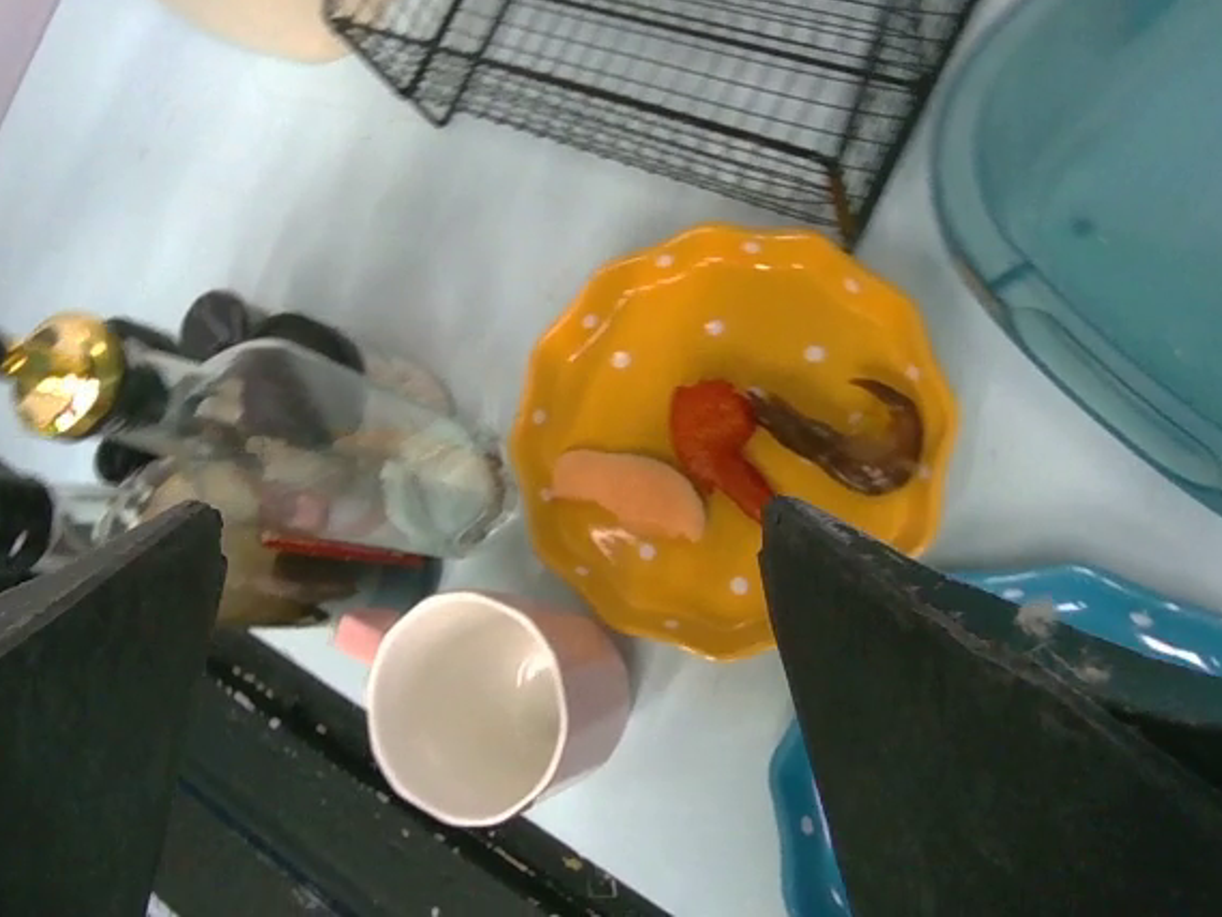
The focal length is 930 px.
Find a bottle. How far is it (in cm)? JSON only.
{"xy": [316, 456], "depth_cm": 33.8}
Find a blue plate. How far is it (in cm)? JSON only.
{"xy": [1184, 636], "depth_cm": 32.4}
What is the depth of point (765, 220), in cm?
44.4
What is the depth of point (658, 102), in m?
0.478
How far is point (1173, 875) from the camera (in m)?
0.061
